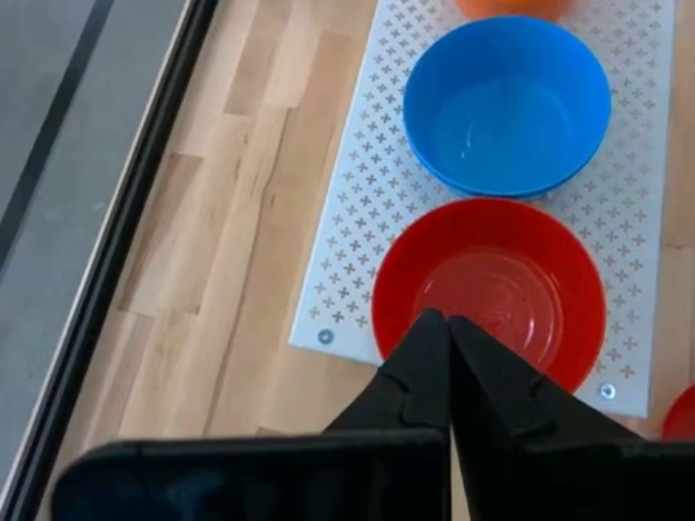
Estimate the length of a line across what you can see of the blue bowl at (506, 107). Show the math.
Physical size ≈ 11.9 cm
Edge pixels: (404, 107), (609, 107)
Size in pixels = 609 - 404 = 205 px
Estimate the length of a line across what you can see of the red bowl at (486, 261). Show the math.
Physical size ≈ 11.8 cm
Edge pixels: (381, 266), (605, 307)
Size in pixels = √((605 - 381)² + (307 - 266)²) = 228 px
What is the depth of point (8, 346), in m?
1.44
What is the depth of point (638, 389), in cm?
28.3
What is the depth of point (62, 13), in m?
1.82
